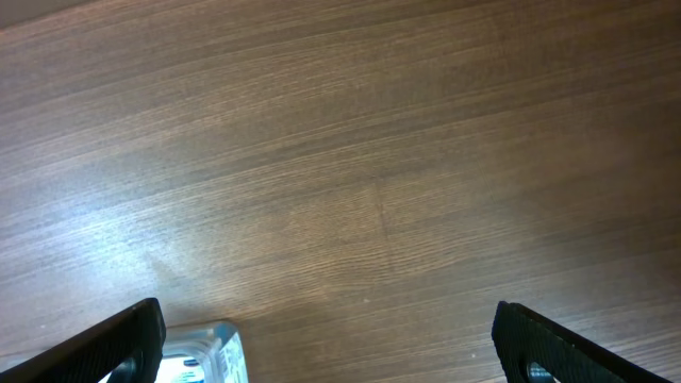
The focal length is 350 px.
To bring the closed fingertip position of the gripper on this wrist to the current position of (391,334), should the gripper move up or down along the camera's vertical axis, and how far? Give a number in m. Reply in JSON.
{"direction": "down", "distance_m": 0.111}

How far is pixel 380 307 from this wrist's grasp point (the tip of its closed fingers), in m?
0.273

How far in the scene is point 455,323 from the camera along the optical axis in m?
0.348

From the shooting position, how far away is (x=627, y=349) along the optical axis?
34.2 cm

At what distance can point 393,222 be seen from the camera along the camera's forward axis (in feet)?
1.169

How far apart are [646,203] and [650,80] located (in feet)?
0.428

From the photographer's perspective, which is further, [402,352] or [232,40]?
[232,40]

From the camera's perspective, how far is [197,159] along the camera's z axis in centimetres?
36.7

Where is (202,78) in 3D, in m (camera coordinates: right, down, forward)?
(-0.146, -0.121, 0.372)

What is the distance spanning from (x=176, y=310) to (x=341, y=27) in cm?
34.7

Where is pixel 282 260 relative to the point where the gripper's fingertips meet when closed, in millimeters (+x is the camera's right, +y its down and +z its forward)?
(-57, 37, 262)

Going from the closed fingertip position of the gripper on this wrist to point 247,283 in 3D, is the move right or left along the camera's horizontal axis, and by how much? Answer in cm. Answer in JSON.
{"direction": "left", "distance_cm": 9.3}

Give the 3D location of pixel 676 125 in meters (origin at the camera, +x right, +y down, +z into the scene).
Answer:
(0.352, -0.068, 0.356)

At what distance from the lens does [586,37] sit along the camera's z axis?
365 mm

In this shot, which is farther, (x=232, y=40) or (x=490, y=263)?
(x=232, y=40)

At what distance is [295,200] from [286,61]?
151 millimetres

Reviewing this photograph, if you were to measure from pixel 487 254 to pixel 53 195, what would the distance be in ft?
1.522

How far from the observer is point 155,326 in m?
0.090

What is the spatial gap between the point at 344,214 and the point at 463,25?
0.241 metres

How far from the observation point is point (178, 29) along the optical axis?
0.376m

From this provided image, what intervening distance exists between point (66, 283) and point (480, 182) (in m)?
0.448

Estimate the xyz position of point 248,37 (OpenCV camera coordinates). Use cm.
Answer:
(-9.7, -16.6, 37.4)

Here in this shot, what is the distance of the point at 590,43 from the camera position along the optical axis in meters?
0.365

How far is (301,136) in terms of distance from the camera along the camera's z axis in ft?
1.199
